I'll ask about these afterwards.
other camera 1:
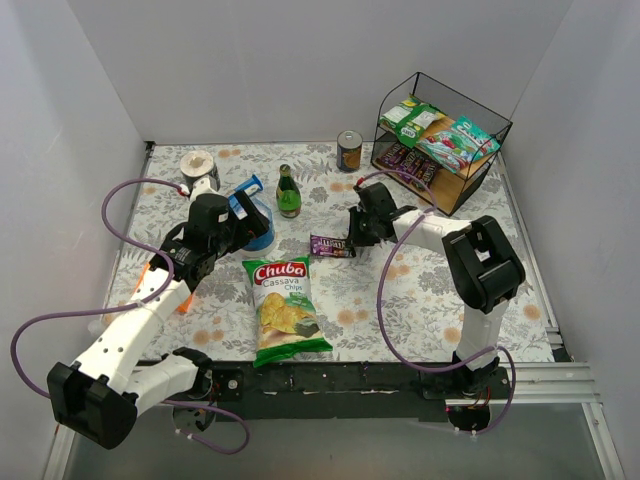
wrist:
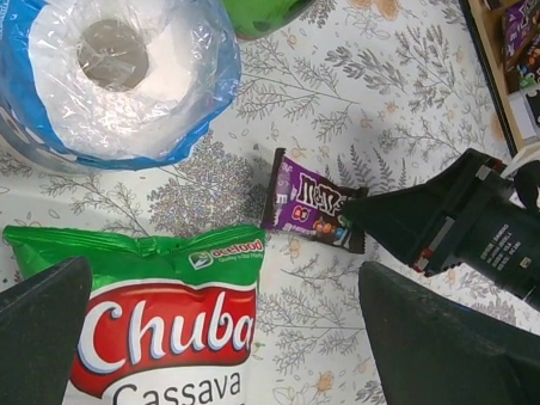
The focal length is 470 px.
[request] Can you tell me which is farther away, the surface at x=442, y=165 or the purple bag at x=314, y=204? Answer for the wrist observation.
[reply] The surface at x=442, y=165.
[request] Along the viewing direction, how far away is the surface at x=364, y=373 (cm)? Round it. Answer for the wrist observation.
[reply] 46 cm.
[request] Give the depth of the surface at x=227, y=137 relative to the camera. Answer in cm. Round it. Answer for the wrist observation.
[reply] 37 cm.
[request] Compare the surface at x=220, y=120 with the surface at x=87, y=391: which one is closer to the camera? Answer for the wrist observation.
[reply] The surface at x=87, y=391.
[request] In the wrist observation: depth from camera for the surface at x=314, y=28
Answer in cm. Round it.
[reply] 42 cm.
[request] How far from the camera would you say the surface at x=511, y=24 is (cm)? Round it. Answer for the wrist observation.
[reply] 53 cm.
